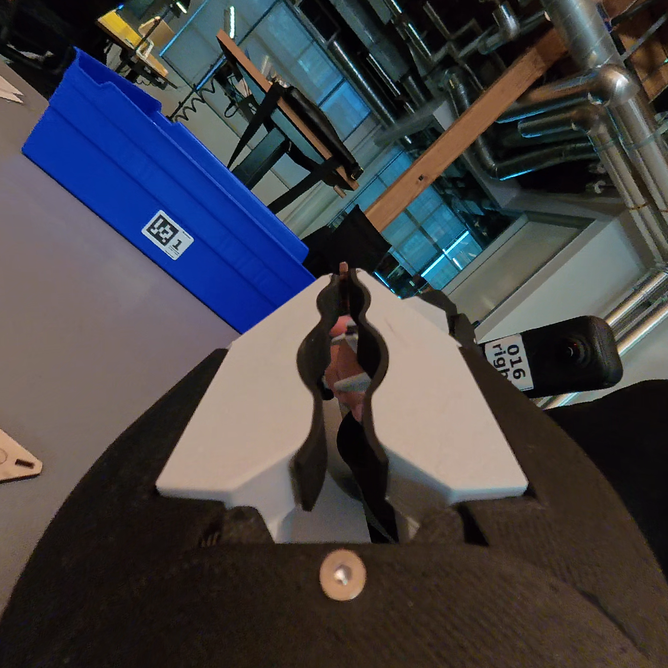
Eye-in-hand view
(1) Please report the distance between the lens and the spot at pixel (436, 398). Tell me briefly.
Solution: Around 8.2 cm.
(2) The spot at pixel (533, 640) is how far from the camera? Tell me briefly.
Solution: Approximately 4.6 cm.
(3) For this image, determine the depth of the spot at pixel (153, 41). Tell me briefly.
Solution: 345.7 cm or so.
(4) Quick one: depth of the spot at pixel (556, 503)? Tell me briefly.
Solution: Around 6.3 cm.
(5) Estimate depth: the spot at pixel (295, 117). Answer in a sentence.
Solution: It's about 147.8 cm away.
